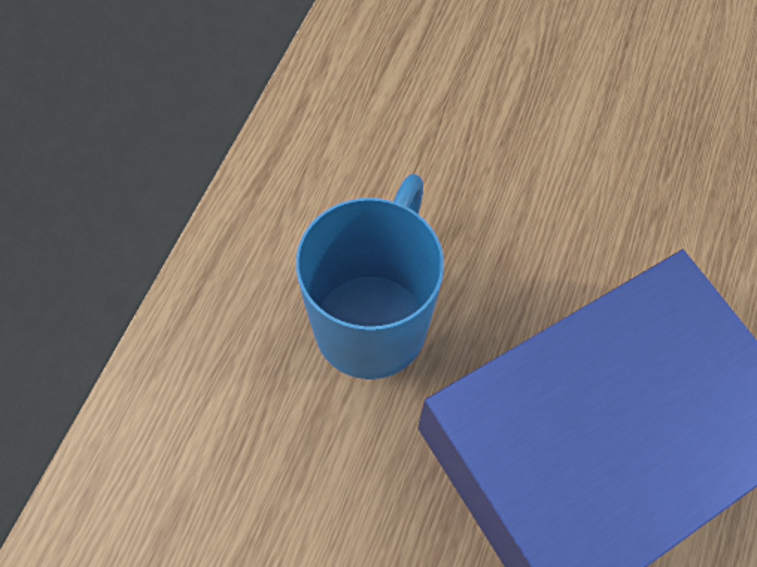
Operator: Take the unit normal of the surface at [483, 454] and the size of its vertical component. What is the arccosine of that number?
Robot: 0°
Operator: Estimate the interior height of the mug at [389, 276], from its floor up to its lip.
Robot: 0.087 metres
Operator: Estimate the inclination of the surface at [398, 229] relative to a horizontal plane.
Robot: 89°
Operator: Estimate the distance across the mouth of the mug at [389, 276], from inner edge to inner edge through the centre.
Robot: 0.073 metres
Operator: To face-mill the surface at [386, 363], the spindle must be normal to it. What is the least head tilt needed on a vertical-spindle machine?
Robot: 88°
